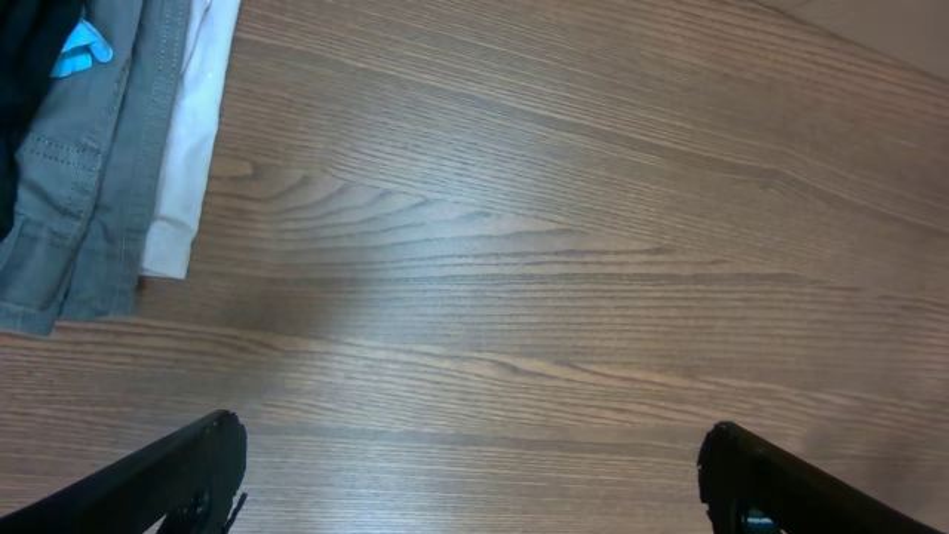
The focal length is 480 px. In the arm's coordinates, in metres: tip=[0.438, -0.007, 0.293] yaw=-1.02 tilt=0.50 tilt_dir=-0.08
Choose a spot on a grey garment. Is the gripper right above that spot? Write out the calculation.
Grey garment: pixel (94, 146)
Where the gripper would land: (357, 289)
Error right in the image ~ -0.152 m
Error up in the image ~ 0.092 m
Image right, in the arm's axes = (cos(yaw), sin(yaw)) = (cos(-1.02), sin(-1.02)) = (0.523, -0.852)
Image up, in the arm's axes = (-sin(yaw), cos(yaw)) = (0.852, 0.523)
Move = error right * image right + error up * image up = -0.152 * (0.523, -0.852) + 0.092 * (0.852, 0.523) = (-0.001, 0.178) m
New position = tip + move = (0.438, -0.007) + (-0.001, 0.178) = (0.437, 0.171) m
Length of the move = sqrt((-0.001)**2 + 0.178**2) = 0.178 m
Lined up (within 0.02 m)? 0.178 >= 0.02, so no
